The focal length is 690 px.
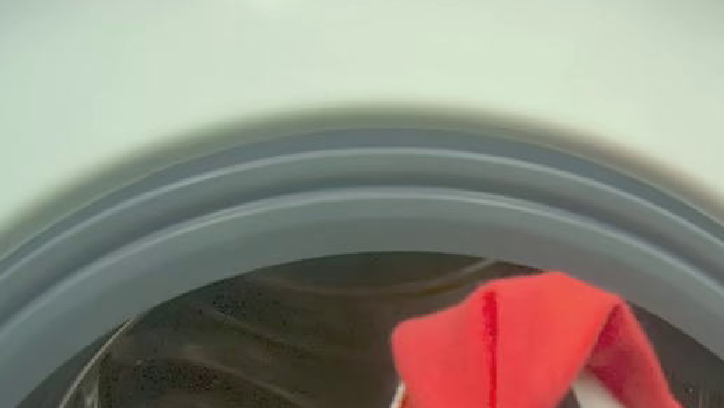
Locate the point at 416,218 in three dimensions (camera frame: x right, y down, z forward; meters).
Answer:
(0.014, 0.004, 0.173)

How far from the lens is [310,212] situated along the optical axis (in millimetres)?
177

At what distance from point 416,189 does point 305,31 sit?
1.84 inches

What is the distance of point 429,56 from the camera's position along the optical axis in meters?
0.18

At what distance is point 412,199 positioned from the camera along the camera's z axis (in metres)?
0.17

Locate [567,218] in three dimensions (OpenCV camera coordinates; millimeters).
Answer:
(52, 3, 169)

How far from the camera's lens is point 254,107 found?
18.1cm

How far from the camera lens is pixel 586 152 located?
0.17 meters

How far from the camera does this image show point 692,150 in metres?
0.16

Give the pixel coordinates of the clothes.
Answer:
[504, 345]

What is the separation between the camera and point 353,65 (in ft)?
0.59

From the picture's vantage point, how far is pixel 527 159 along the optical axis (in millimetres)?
172
